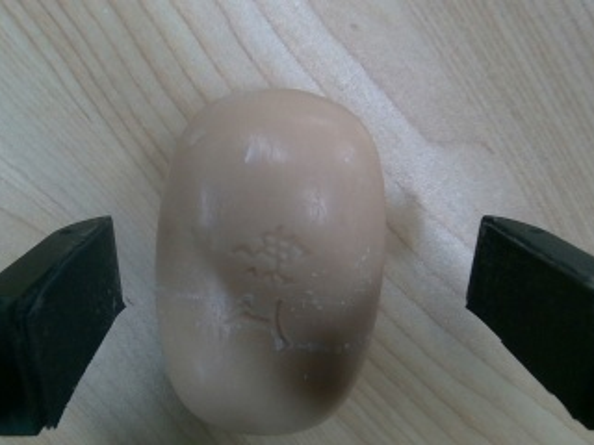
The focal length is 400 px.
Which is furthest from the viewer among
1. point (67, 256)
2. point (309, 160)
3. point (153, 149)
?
point (153, 149)

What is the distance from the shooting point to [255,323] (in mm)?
94

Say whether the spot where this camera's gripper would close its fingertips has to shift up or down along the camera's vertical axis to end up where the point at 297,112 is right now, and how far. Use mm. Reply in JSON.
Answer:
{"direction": "up", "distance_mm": 32}

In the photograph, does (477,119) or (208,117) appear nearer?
(208,117)

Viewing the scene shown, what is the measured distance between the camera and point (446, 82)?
0.11 m

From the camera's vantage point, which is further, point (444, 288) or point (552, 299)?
point (444, 288)

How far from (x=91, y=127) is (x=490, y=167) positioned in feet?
0.37

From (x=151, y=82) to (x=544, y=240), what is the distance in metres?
0.10

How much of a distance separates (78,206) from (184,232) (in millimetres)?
43

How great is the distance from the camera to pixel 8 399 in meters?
0.06

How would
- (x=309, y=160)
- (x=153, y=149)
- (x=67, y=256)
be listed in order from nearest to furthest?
(x=67, y=256) < (x=309, y=160) < (x=153, y=149)

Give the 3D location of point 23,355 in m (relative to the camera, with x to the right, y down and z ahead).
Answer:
(-0.041, 0.020, 0.057)

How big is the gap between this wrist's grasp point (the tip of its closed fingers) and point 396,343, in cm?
4.4

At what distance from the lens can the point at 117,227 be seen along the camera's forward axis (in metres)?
0.11

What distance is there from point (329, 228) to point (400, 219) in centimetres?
3.5

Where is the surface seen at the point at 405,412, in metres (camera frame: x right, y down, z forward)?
(0.034, 0.060, 0.130)

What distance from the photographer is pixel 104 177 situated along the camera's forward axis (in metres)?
0.11

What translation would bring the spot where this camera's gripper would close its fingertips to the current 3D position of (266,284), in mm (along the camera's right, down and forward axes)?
(-9, 8, -20)

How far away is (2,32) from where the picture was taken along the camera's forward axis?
104 millimetres

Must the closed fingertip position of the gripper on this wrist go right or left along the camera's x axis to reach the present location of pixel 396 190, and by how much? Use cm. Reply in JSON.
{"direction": "right", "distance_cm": 2.6}

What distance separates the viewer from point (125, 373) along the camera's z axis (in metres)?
0.12

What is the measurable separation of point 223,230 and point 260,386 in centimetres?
3.9

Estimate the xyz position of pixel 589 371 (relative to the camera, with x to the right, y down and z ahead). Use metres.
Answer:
(0.047, 0.024, 0.068)

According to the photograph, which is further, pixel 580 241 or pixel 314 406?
pixel 580 241

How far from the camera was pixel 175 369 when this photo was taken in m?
0.10

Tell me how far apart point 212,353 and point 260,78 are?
0.07 metres

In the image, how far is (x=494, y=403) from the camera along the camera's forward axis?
0.13 meters
